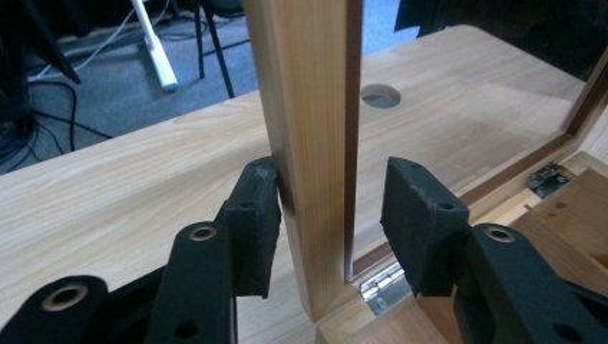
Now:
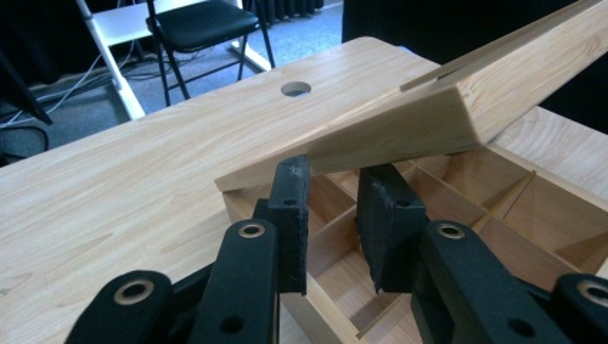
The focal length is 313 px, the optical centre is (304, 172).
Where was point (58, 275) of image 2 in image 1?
out of view
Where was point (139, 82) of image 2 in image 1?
[173, 43]
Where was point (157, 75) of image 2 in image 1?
[191, 36]
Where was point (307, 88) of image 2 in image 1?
[395, 95]
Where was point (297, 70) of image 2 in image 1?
[379, 67]
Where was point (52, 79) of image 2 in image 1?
[83, 32]
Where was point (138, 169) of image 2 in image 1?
[171, 202]
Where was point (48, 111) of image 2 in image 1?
[77, 67]
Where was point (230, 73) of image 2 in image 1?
hidden
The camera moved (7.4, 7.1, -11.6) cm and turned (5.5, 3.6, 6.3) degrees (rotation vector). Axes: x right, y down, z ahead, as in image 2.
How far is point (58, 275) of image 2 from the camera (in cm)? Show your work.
In image 1: out of view, so can't triangulate
Depth by eye ≈ 28.7 cm
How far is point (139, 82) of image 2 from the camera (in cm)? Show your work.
In image 1: (173, 43)
Lens distortion: small
With the camera's turn undone = (173, 43) rotated by (-5.5, -3.6, -6.3) degrees = (142, 90)
Shift in y = 90 - 82 = 8 px, too small to triangulate
Depth by eye ≈ 174.6 cm
